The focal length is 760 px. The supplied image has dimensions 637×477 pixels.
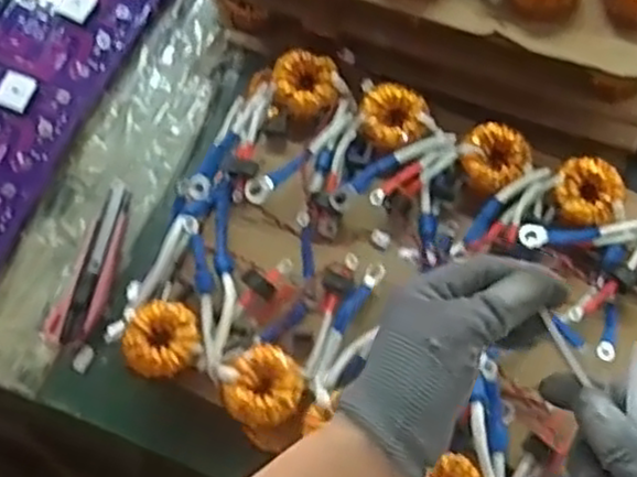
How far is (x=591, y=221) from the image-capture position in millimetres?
564

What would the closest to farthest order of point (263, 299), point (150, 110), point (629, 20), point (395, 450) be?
point (395, 450) < point (629, 20) < point (263, 299) < point (150, 110)

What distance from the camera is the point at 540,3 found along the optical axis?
538 mm

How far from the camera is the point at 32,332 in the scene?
711 millimetres

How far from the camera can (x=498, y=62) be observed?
0.62 meters

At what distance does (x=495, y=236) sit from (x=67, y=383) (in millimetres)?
385

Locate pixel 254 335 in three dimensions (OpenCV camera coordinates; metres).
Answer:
(-0.049, 0.077, 0.611)

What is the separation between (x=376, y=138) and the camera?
0.62m

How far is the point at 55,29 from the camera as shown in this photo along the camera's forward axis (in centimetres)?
77.2

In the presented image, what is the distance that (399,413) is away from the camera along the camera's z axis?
362 millimetres

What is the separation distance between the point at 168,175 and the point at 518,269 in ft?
1.42

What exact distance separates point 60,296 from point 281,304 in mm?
216

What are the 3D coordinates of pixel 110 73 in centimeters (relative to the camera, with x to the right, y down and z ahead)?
(-19.0, -15.4, 75.1)

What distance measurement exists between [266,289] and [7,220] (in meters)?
0.26

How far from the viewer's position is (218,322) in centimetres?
58.5

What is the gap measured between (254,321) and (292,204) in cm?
9.8

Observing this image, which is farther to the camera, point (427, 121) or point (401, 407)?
point (427, 121)

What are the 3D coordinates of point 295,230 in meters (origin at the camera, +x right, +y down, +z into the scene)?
(-0.017, -0.006, 0.629)

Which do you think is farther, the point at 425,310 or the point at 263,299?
the point at 263,299

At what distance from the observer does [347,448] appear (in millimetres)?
370

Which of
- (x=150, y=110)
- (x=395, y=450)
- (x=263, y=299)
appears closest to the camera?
(x=395, y=450)

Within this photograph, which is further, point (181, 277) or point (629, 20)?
point (181, 277)

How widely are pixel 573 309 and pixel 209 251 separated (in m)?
0.29
